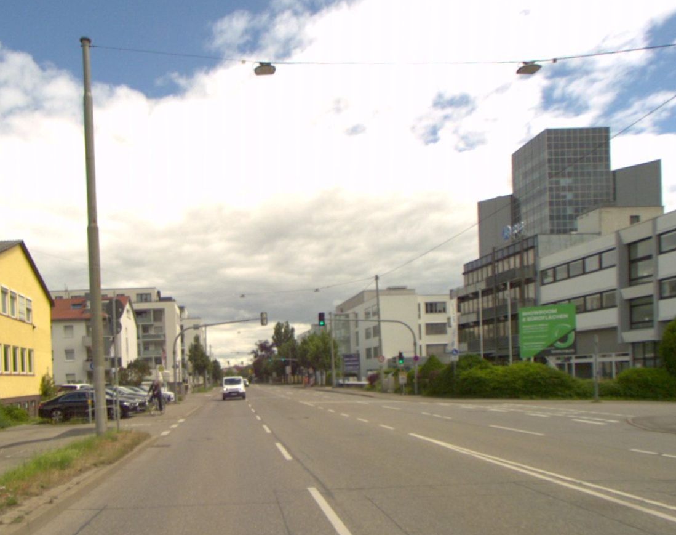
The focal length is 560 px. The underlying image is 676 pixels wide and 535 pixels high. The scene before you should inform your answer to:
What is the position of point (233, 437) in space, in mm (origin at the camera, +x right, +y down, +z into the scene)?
(-3113, 4968, 15767)

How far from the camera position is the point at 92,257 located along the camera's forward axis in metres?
13.8

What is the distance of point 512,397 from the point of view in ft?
111

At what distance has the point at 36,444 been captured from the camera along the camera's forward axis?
16.4 meters

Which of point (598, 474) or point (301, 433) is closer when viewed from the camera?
point (598, 474)

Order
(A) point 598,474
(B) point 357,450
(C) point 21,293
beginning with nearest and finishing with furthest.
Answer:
(A) point 598,474 < (B) point 357,450 < (C) point 21,293

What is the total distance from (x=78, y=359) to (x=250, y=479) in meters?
56.5

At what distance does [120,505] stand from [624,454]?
10.1 metres

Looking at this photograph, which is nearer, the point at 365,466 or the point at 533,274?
the point at 365,466

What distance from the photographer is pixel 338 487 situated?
322 inches

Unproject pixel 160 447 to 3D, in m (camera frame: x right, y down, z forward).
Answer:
(-4.69, 4.65, 13.65)

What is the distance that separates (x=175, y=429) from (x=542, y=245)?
5392cm

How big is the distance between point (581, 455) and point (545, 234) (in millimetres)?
57040

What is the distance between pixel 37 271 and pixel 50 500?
33.4 meters

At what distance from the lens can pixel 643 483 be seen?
28.4ft

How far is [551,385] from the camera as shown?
109 ft

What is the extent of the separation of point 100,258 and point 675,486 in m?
12.7

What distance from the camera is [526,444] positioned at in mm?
13465

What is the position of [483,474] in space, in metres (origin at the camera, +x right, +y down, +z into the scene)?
(2.28, 3.34, 9.18)

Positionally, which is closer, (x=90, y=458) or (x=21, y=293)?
(x=90, y=458)

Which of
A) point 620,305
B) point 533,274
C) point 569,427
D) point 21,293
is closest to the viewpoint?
point 569,427

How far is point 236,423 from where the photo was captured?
20517 mm

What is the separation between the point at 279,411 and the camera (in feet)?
87.7
